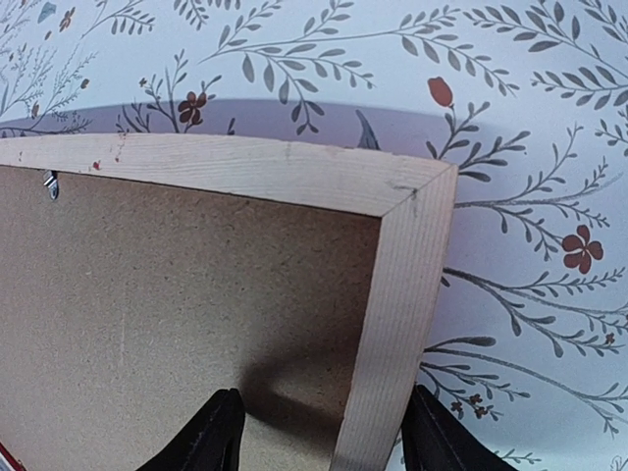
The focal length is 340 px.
Q1. Is point (130, 342) less than 3.4 in away from where the picture was taken?
A1. no

Q2. Give the depth of point (301, 367) relative to the camera.
A2. approximately 3.7 in

Q3. How far does the camera sit from point (594, 242)?
A3. approximately 3.0 in

Q4. I'd like to know the distance between point (342, 302) and point (301, 367).
A4. approximately 1.0 in

Q5. Point (331, 250) — depth?
A5. approximately 3.6 in

